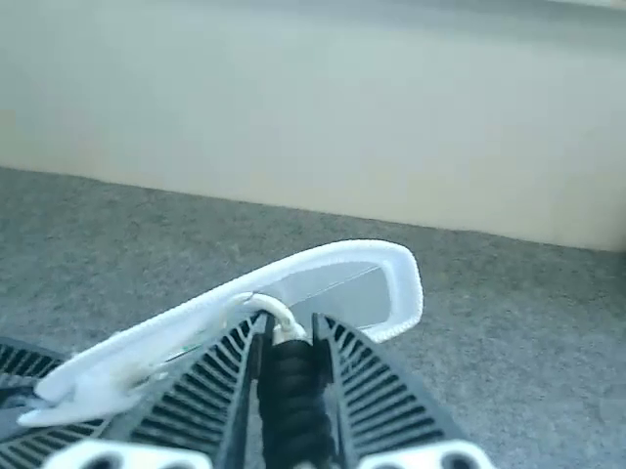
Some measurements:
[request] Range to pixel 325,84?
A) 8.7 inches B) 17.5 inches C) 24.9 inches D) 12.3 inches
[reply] B)
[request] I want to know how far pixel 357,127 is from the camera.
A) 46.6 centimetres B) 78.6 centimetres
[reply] A)
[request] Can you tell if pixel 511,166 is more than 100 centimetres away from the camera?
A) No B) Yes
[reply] A)
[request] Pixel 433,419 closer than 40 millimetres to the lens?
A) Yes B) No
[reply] B)
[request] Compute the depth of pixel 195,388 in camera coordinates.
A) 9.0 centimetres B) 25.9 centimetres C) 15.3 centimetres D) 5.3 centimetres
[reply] A)
